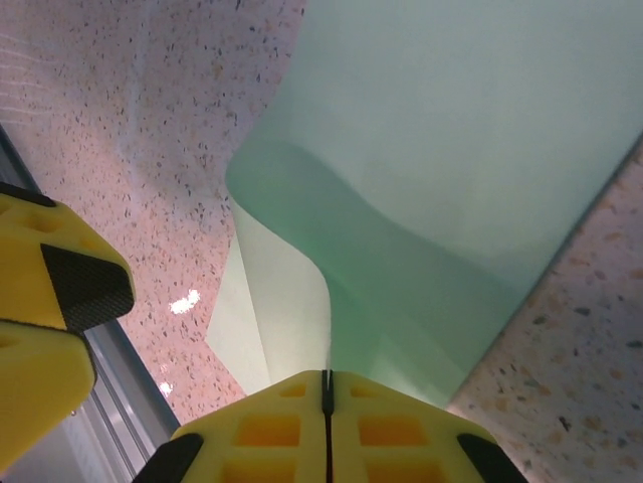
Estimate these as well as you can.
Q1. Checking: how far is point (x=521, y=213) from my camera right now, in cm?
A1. 8.5 centimeters

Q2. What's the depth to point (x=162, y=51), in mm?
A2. 175 millimeters

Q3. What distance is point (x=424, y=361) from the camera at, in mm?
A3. 104 millimeters

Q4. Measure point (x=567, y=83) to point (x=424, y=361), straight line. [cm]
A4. 7.2 centimeters

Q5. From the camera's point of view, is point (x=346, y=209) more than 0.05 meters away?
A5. yep

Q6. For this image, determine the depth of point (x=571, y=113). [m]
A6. 0.077 meters

